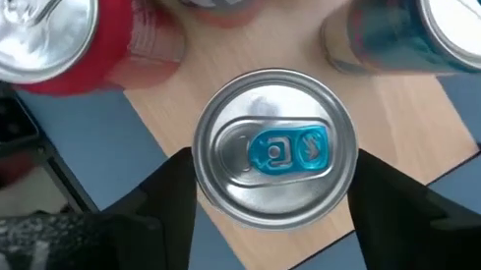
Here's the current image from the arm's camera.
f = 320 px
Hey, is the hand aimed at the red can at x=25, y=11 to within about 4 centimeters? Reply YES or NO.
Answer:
NO.
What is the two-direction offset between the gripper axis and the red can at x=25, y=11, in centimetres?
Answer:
Move the gripper 8.8 centimeters left and 4.9 centimeters up.
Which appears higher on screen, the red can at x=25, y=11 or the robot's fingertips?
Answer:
The red can at x=25, y=11 is higher in the picture.
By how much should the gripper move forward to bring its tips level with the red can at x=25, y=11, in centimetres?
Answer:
Something like 1.9 centimeters.
